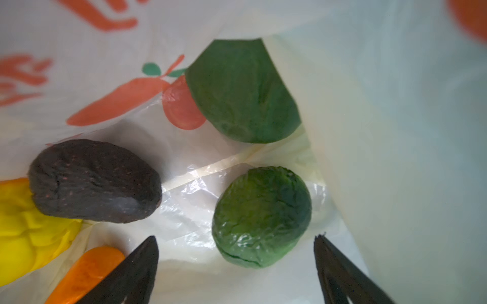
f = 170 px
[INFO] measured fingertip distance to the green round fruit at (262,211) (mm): 26
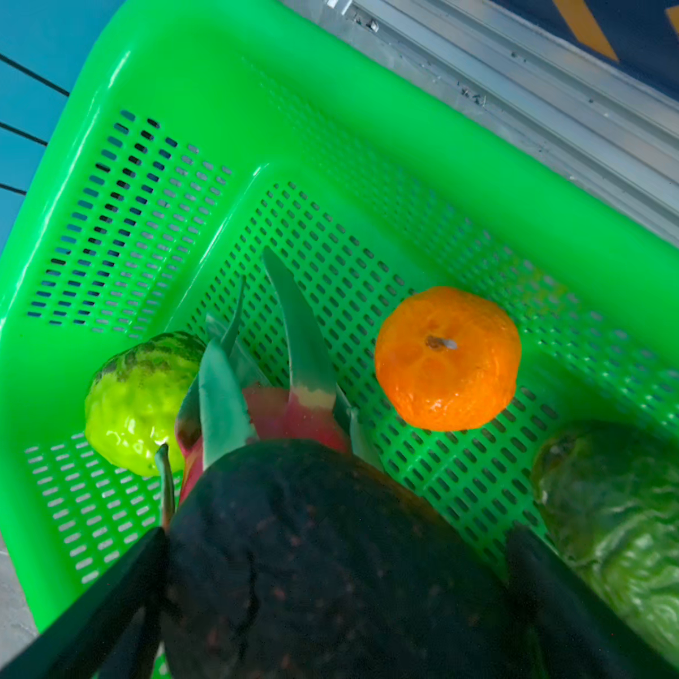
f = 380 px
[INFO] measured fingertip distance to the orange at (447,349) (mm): 82
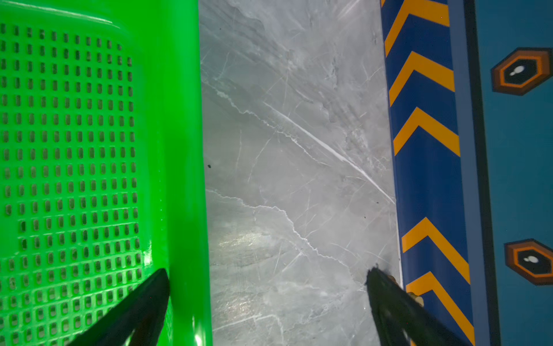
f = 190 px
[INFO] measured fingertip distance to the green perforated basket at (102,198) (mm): 146
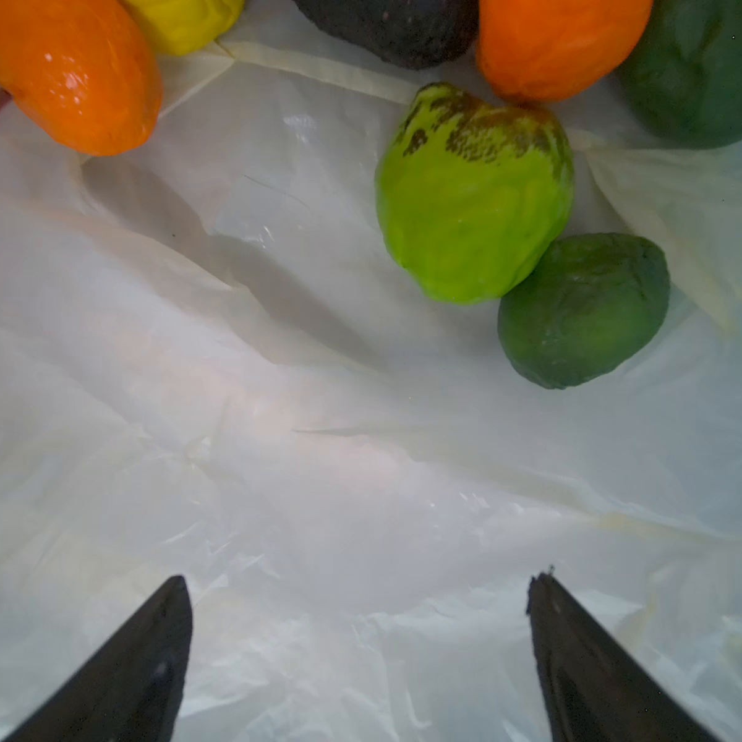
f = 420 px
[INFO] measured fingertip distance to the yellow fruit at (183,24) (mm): 186
